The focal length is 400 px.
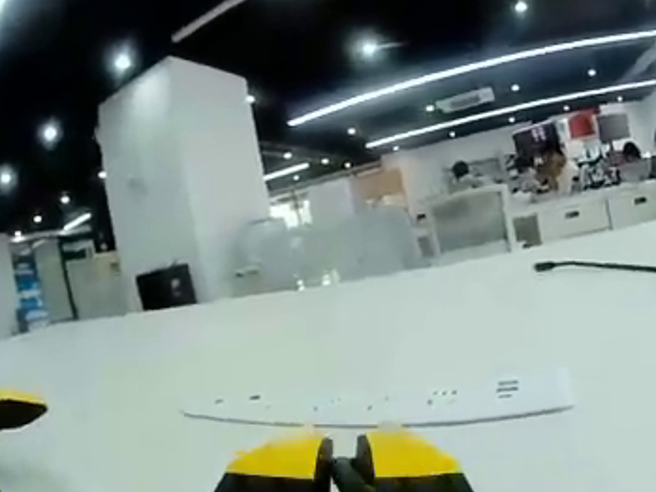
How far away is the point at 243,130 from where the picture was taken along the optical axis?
348.2 centimetres

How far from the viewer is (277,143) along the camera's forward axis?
5.12 m

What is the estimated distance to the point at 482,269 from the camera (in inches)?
25.63

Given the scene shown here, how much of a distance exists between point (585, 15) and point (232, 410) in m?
5.37

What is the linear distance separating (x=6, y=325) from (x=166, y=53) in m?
6.39

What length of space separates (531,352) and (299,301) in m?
0.55

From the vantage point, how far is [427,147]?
5456 millimetres

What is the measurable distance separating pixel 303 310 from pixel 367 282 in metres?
0.20

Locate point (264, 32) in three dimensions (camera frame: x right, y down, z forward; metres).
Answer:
(-0.637, -2.082, 3.461)

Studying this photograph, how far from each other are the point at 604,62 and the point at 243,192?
5380mm

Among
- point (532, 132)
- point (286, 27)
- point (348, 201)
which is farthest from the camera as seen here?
point (532, 132)

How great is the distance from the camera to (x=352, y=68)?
4.62 meters

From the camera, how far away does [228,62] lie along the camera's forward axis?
383.2cm

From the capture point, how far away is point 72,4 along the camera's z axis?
2098 mm

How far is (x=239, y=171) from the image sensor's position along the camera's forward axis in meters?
3.34

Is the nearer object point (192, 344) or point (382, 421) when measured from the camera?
point (382, 421)

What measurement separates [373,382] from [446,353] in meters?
0.07

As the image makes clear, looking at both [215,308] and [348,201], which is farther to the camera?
[348,201]

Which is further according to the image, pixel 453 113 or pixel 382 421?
pixel 453 113

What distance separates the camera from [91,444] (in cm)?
26.6

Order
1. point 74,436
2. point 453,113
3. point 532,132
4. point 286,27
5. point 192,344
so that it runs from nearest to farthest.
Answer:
point 74,436
point 192,344
point 286,27
point 532,132
point 453,113

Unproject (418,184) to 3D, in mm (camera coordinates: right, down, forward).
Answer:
(1299, -879, 5599)

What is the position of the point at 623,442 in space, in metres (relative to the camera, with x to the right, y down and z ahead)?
(0.139, 0.095, 0.133)
